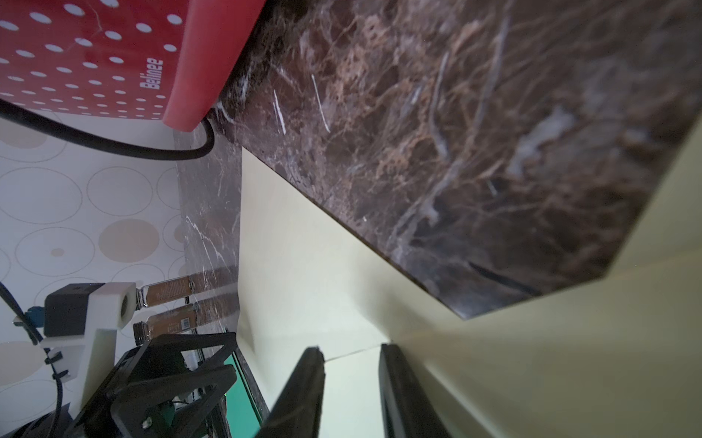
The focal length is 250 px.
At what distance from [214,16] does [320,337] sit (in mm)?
161

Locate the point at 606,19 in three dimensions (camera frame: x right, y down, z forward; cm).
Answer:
(4.6, -3.4, 4.5)

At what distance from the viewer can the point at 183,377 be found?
181 millimetres

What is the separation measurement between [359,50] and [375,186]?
0.153ft

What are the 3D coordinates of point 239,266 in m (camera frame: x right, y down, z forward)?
(-0.110, 0.044, 0.248)

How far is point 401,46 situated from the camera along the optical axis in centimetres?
7.8

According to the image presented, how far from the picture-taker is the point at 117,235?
550mm

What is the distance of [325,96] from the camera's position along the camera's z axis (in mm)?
110

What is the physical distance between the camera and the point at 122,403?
0.519 ft

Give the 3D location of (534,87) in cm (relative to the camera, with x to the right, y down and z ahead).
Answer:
(4.0, -2.7, 5.4)

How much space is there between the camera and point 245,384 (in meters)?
0.283

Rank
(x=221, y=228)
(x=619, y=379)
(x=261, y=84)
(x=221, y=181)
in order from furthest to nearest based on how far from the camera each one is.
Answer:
(x=221, y=228), (x=221, y=181), (x=261, y=84), (x=619, y=379)

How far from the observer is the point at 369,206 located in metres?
0.098

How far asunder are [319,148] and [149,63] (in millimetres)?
133

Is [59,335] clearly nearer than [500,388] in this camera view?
No

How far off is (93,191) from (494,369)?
0.705 meters

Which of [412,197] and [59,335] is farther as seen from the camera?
[59,335]

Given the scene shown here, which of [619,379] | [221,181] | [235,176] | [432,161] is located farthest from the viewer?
[221,181]

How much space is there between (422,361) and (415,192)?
0.054 m

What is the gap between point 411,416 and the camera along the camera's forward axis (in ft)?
0.209

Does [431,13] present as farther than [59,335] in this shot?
No

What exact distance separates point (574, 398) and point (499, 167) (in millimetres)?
51

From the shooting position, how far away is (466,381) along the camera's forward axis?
7.5 cm
